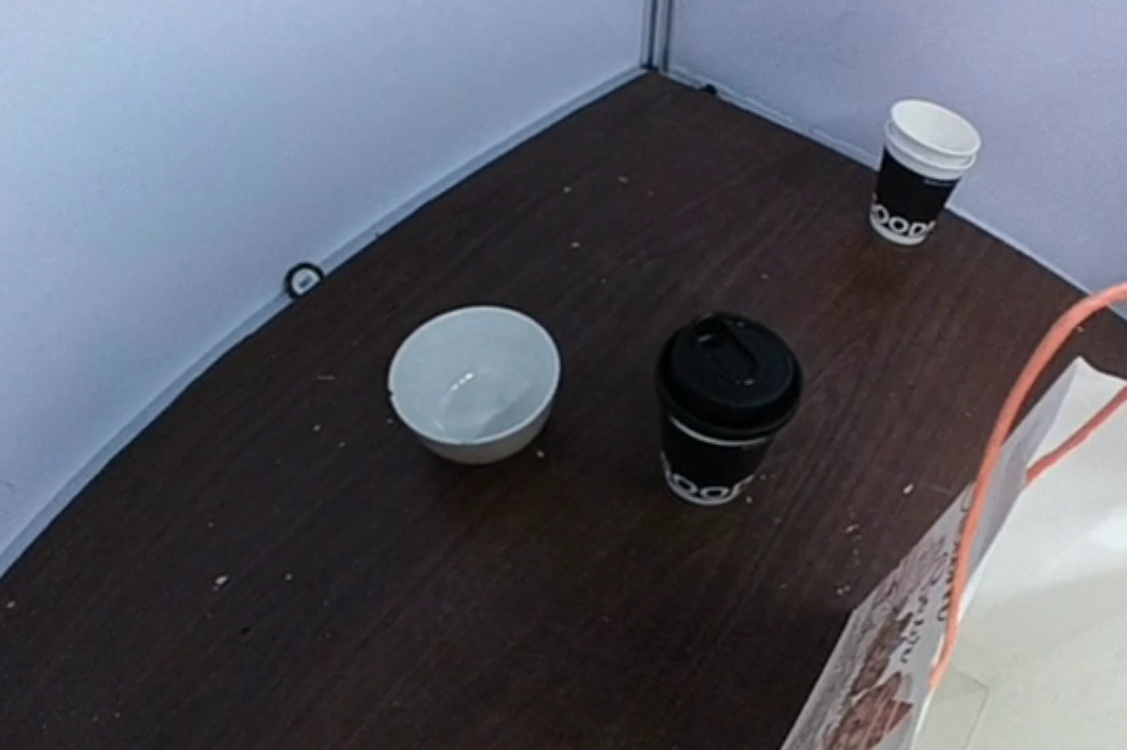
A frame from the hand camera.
Question: Let's figure out how wide the round black lid is. Round it.
Answer: about 0.09 m

Question: Say the depth of the round black lid. Round it.
Answer: about 0.40 m

Question: Measure how far the round black lid at (x=729, y=380) and the round white bowl at (x=472, y=382) are from each other. Round it.
Answer: about 0.21 m

